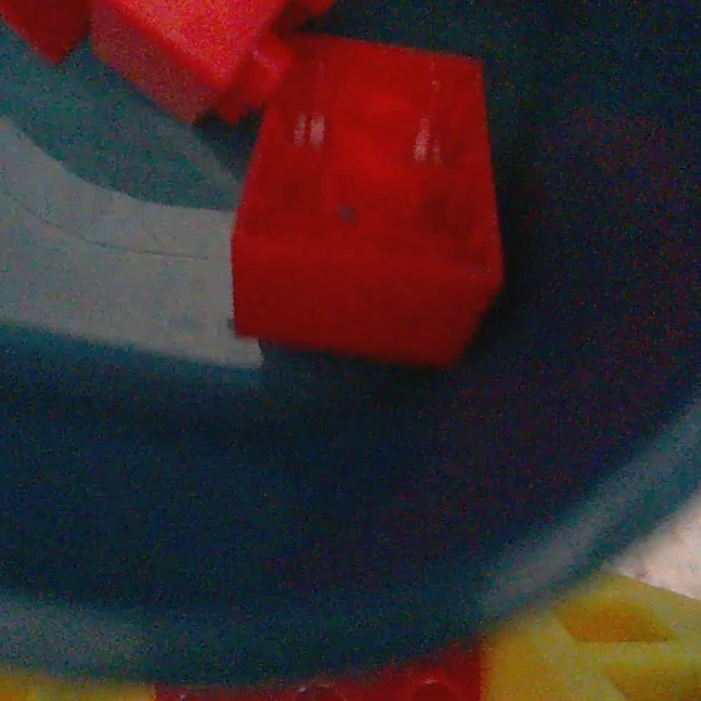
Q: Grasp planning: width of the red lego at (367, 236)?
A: Approx. 0.031 m.
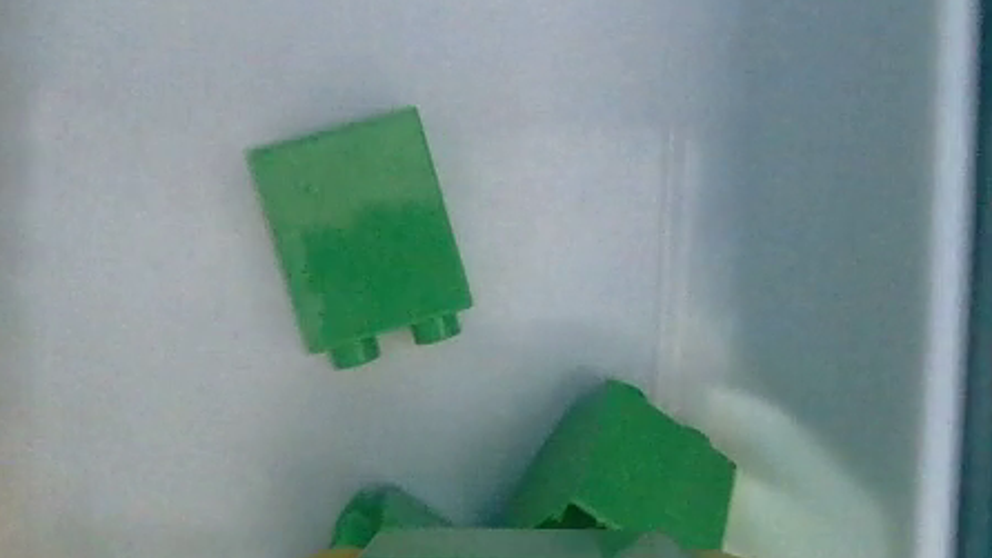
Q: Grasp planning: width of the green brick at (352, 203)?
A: Approx. 0.031 m.
